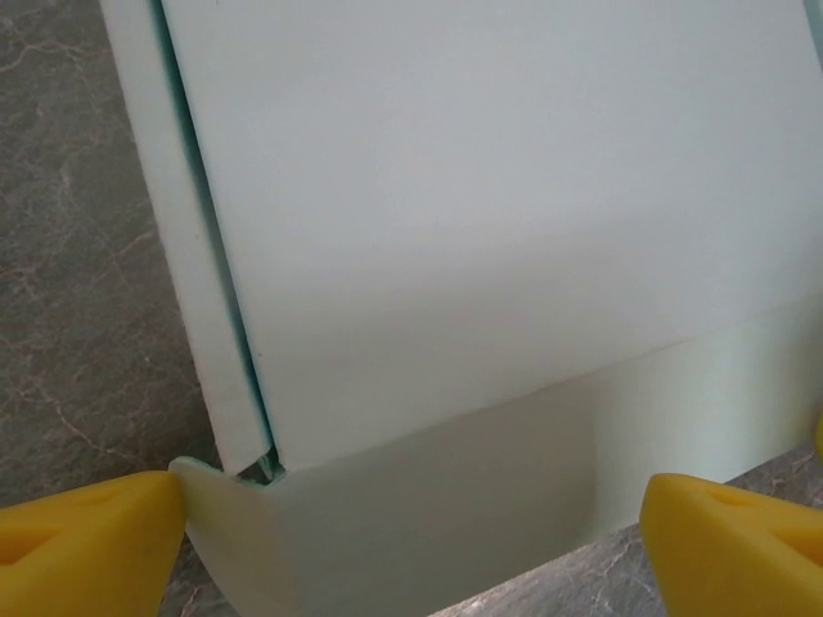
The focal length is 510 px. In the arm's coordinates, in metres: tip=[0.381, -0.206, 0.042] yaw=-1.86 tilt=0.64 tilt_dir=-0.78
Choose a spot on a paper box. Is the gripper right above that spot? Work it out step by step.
Paper box: at (513, 233)
Going straight down, the gripper lands at: (411, 496)
Offset right in the image ≈ 0.017 m
Offset up in the image ≈ 0.048 m
Image right, in the arm's axes = (cos(yaw), sin(yaw)) = (cos(-1.86), sin(-1.86)) = (-0.285, -0.958)
Image up, in the arm's axes = (-sin(yaw), cos(yaw)) = (0.958, -0.285)
Move = offset right · image right + offset up · image up = 0.017 · (-0.285, -0.958) + 0.048 · (0.958, -0.285) = (0.041, -0.030) m
Target = tip + move = (0.381, -0.206) + (0.041, -0.030) = (0.422, -0.236) m
Length of the move = √(0.041² + (-0.030)²) = 0.051 m
Lined up (within 0.02 m)? 0.051 ≥ 0.02, so no
